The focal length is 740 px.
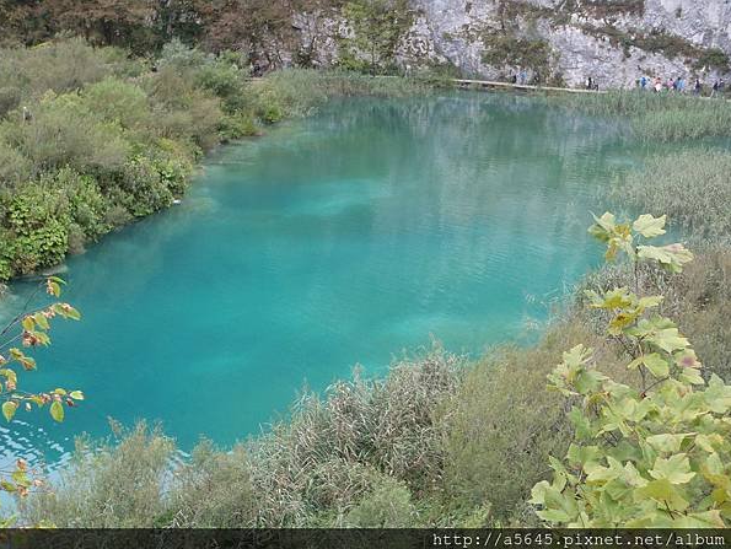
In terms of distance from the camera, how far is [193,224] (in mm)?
17279

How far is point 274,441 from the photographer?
300 inches

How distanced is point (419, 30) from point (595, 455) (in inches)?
1706

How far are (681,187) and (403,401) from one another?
13.0 metres

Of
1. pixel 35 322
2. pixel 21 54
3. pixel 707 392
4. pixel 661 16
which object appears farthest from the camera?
pixel 661 16

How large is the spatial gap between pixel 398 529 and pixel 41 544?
110 inches

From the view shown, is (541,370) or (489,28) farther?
(489,28)

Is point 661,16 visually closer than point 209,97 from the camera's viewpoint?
No

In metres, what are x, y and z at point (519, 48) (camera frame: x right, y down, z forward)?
(8.60, -12.66, 41.58)

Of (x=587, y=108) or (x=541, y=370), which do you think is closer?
(x=541, y=370)

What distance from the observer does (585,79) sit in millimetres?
40456

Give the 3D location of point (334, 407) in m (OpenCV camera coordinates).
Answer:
(-0.32, 1.38, 7.69)

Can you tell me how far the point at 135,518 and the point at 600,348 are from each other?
4988 mm

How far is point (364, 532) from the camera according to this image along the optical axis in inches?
234

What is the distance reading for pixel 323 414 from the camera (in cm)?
772

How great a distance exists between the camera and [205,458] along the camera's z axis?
6.90 meters

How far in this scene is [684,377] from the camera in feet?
9.51

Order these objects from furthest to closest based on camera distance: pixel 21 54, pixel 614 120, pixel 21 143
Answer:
pixel 614 120, pixel 21 54, pixel 21 143

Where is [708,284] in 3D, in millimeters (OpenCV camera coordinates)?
(5100, 146, 11043)

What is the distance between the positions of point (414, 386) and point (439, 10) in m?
39.8

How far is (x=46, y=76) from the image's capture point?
21.1 m

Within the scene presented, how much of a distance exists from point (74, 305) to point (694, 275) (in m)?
10.1

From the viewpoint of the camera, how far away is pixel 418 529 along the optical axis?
6096 mm
